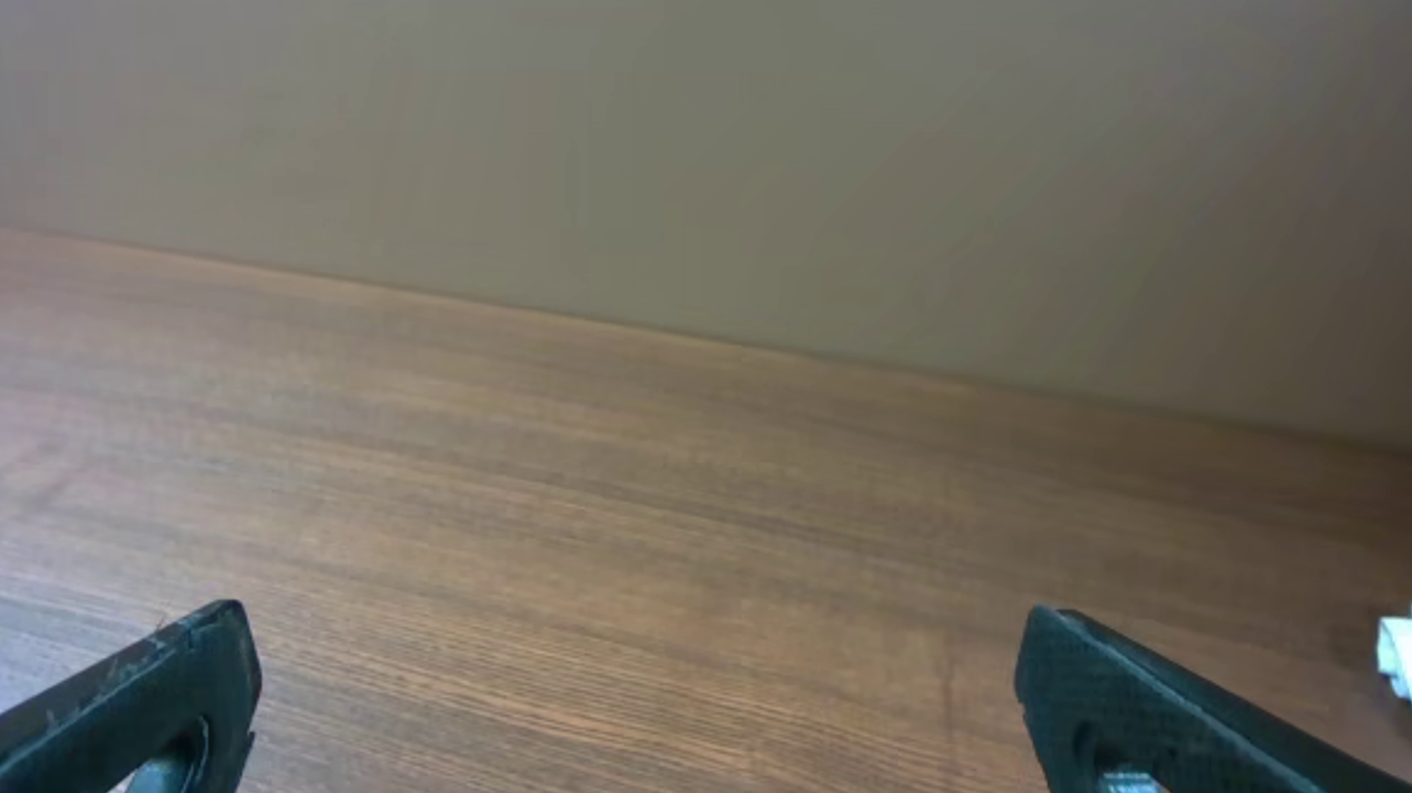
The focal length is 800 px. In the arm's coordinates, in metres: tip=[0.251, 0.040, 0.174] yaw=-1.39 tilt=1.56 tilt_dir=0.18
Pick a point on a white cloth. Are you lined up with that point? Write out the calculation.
White cloth: pixel (1400, 659)
Where the gripper would land, going straight down: below the image
Error right in the image ≈ 0.349 m
Error up in the image ≈ 0.194 m
Image right, in the arm's axes = (cos(yaw), sin(yaw)) = (cos(-1.39), sin(-1.39)) = (0.180, -0.984)
Image up, in the arm's axes = (-sin(yaw), cos(yaw)) = (0.984, 0.180)
Move = error right × image right + error up × image up = 0.349 × (0.180, -0.984) + 0.194 × (0.984, 0.180) = (0.254, -0.308) m
Goal = tip + move = (0.251, 0.040) + (0.254, -0.308) = (0.505, -0.268) m
Distance to move = √(0.254² + (-0.308)²) = 0.399 m
Lined up (within 0.02 m)? 0.399 ≥ 0.02, so no
